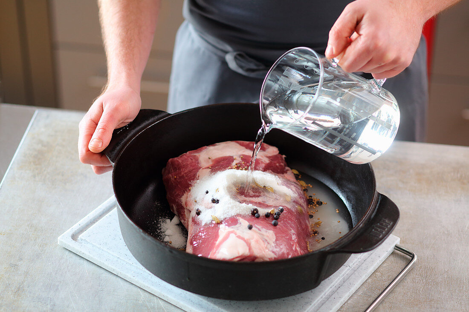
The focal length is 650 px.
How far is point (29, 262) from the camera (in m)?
0.73
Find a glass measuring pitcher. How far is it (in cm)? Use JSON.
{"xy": [329, 106], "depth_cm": 68.4}
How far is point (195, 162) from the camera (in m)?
0.82
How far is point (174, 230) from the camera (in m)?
0.77
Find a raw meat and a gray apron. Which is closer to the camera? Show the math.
Raw meat: at (233, 208), depth: about 71.9 cm
Gray apron: at (247, 77), depth: about 99.3 cm
Compare the depths: 71.9 < 99.3
Closer to the camera: raw meat
